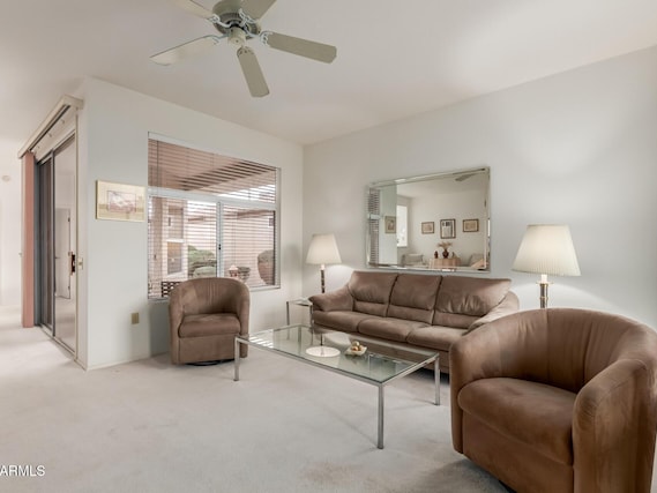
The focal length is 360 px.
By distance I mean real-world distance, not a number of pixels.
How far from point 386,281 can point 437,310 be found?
0.69m

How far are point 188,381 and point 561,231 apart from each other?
323 centimetres

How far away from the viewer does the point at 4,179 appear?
22.3 ft

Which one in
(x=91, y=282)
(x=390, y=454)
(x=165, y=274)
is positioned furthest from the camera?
(x=165, y=274)

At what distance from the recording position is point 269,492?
5.60ft

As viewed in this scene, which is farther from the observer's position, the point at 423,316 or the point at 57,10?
the point at 423,316

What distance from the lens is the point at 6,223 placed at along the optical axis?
22.4 ft

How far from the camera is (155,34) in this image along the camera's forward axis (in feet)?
8.60

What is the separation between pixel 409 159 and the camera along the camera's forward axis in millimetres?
4169

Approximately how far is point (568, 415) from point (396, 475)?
2.85ft

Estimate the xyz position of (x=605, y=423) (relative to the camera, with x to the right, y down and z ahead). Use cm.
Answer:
(99, 63, 128)

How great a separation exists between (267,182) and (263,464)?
3.70 meters

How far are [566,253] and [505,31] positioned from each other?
166 cm

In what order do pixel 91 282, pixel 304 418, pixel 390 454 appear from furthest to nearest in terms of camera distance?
1. pixel 91 282
2. pixel 304 418
3. pixel 390 454

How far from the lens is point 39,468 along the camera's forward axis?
189cm

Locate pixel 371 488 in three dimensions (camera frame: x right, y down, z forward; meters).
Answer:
(0.20, 1.15, 1.72)

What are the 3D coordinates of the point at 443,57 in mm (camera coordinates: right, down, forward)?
(923, -1512, 2889)

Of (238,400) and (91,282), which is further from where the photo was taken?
(91,282)

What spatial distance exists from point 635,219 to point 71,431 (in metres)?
4.23

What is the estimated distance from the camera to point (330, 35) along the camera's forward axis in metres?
2.63

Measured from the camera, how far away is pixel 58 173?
14.8 ft

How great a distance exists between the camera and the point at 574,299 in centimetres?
305
